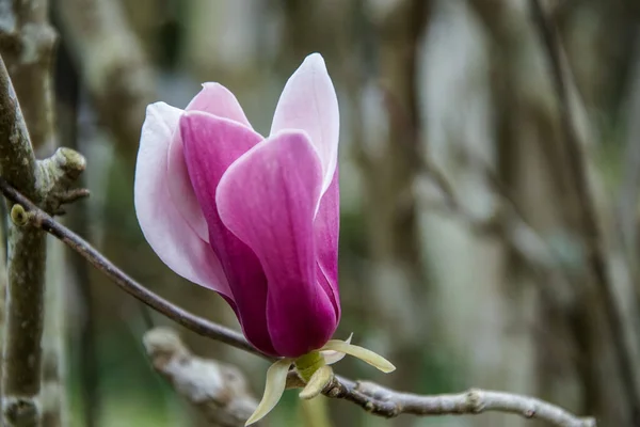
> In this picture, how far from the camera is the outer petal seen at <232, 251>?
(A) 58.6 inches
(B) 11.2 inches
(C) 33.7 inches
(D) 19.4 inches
(B)
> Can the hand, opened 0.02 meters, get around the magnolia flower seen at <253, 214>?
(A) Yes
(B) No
(B)
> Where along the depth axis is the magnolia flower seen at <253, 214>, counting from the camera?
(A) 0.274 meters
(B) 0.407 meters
(A)
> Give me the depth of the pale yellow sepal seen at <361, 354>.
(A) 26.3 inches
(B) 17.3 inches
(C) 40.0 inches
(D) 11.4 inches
(D)
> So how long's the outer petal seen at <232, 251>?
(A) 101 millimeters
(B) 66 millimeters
(B)
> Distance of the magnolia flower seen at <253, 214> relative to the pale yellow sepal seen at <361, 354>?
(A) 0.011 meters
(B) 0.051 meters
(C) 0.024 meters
(B)
